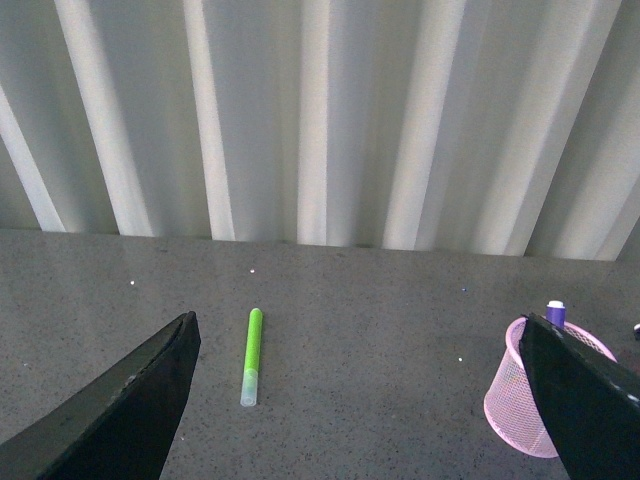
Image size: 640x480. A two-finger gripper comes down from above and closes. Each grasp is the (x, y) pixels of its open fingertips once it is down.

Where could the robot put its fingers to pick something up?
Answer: [[529, 328], [563, 330]]

